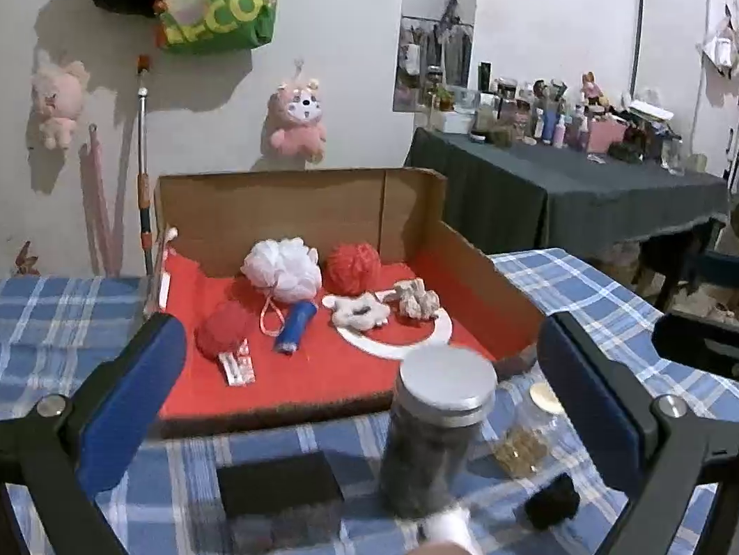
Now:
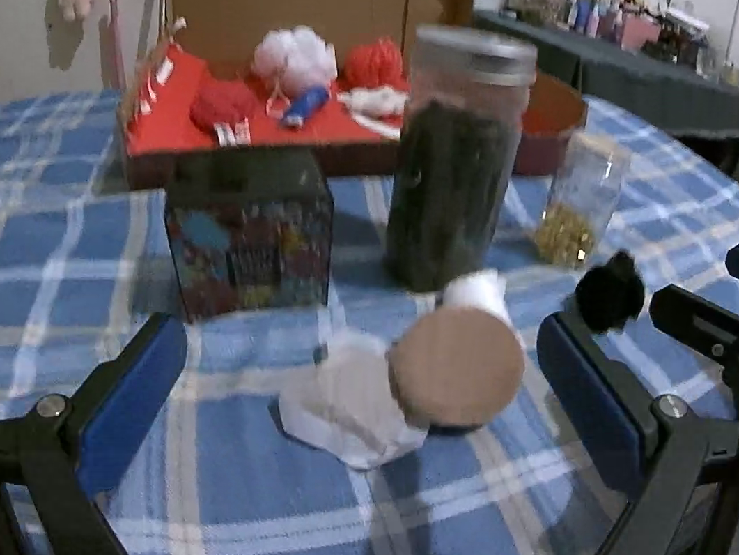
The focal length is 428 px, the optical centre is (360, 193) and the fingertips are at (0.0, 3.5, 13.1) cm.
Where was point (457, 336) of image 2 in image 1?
out of view
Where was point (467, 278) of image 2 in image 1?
[441, 515]
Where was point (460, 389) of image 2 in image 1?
out of view
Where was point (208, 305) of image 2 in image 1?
[256, 549]
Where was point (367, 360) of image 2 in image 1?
out of view
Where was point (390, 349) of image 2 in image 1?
out of view
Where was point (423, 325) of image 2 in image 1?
out of view
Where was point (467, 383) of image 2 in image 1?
out of view
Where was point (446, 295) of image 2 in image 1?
[426, 529]
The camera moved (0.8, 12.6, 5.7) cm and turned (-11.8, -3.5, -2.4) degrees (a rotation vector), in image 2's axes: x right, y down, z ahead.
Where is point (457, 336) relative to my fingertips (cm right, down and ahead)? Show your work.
In image 1: out of view, so can't triangulate
Depth by eye: about 16.9 cm
Right of the camera: about 4.1 cm
Down from the camera: about 6.0 cm
From the fingertips = (right, down, depth) - fingertips = (4.1, 6.0, 16.9) - (0.0, 3.5, 13.1) = (4.1, 2.5, 3.8) cm
If I closed now, would that point be between the fingertips? no
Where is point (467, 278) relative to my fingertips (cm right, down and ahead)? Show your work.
In image 1: (441, 515)
Lens distortion: too large to triangulate
Depth by eye: about 19.9 cm
Right of the camera: about 5.1 cm
Down from the camera: about 4.1 cm
From the fingertips = (right, down, depth) - fingertips = (5.1, 4.1, 19.9) - (0.0, 3.5, 13.1) = (5.1, 0.6, 6.8) cm
If I closed now, would that point be between the fingertips? no
